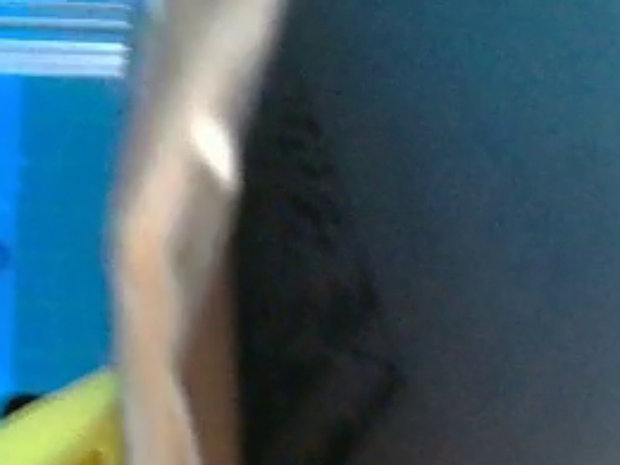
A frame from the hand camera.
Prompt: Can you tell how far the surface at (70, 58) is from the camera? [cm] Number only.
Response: 75.5

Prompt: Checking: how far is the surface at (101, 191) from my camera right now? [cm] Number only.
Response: 74.7

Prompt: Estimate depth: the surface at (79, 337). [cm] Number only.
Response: 70.9

